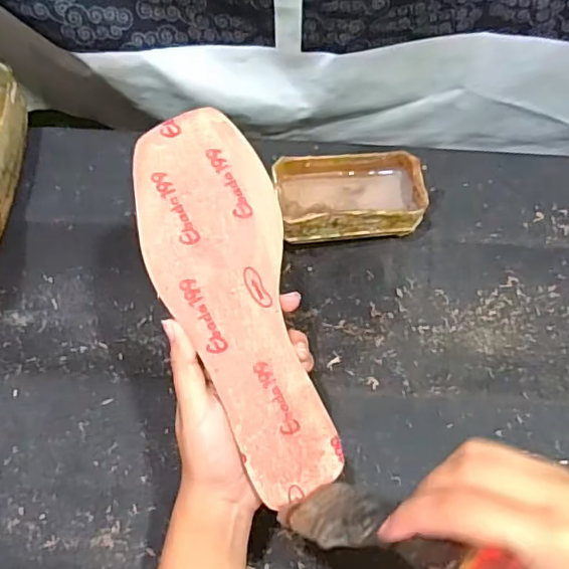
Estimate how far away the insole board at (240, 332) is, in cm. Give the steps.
Endpoints: (179, 115), (283, 507)
True span ≈ 24.6 cm
Span in the image = sqrt((283 - 179)^2 + (507 - 115)^2) = 406 px
Focal length ≈ 590 px
Distance = focal length * true span / span in the image = 590 * 24.6 / 406 = 35.7 cm
